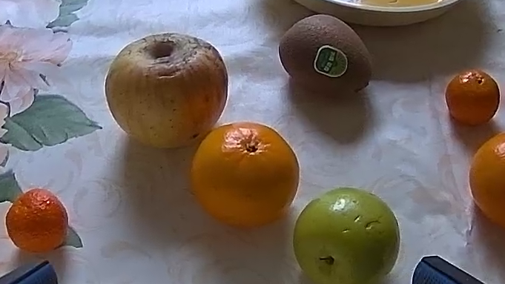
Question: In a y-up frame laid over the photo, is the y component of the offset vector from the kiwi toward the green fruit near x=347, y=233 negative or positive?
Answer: negative

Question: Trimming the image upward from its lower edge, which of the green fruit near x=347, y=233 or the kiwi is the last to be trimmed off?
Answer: the kiwi

